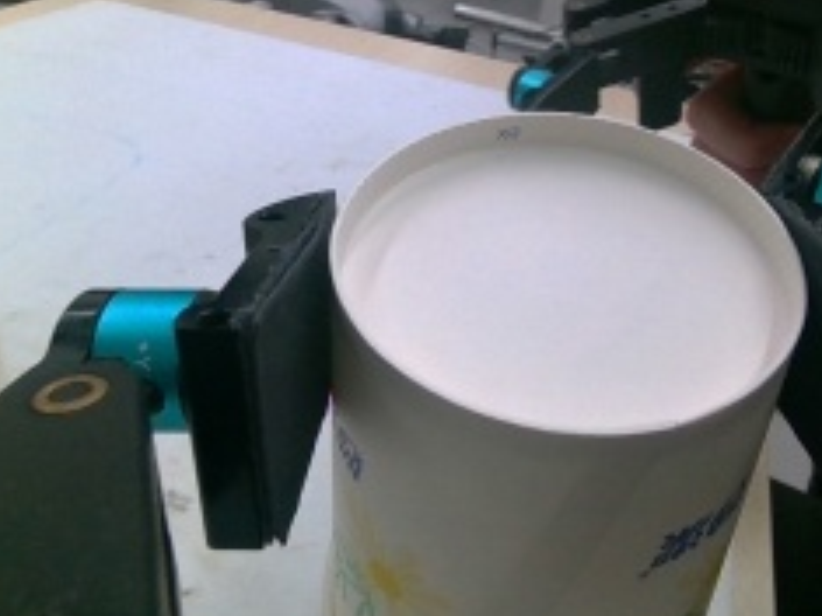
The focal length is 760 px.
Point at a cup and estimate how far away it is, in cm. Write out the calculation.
Position in the image: (568, 274)
Opposite edges: (334, 385), (775, 394)
Size in the image = √((775 − 334)² + (394 − 385)²) = 441 px
True size ≈ 5.0 cm
Depth = focal length × true size / size in the image = 760 × 5.0 / 441 = 8.6 cm
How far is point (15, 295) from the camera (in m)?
0.292
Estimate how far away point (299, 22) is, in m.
0.660
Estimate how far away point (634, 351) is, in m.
0.086
